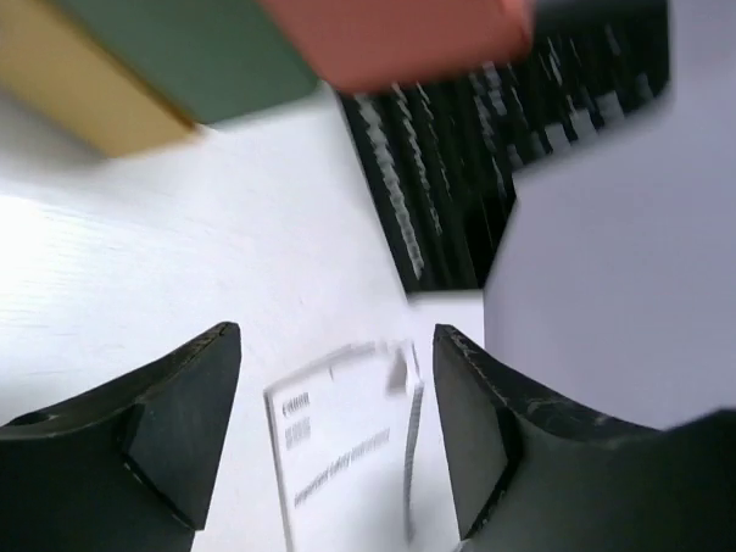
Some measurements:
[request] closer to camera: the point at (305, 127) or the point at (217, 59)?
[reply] Pretty sure it's the point at (217, 59).
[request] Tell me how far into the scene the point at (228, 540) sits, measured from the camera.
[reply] The camera is 32.2 cm from the point at (228, 540).
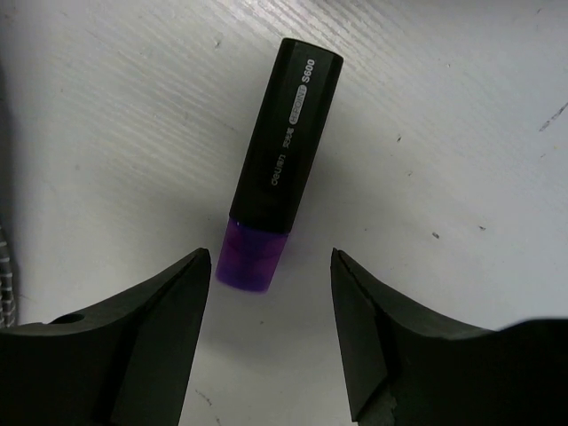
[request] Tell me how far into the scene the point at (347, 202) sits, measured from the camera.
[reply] The camera is 15.7 cm from the point at (347, 202).
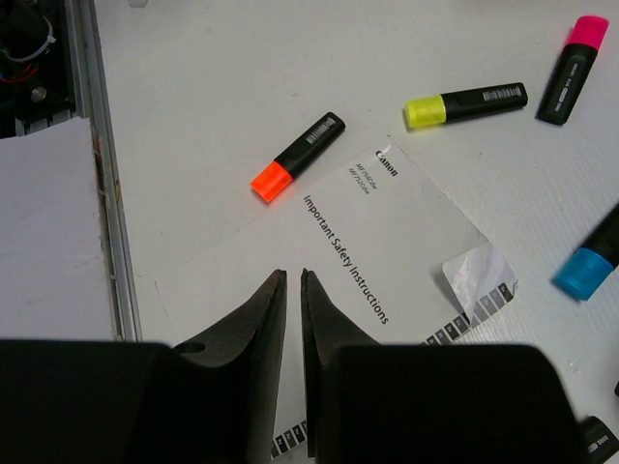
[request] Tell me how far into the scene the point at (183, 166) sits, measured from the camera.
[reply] The camera is 38.6 cm from the point at (183, 166).
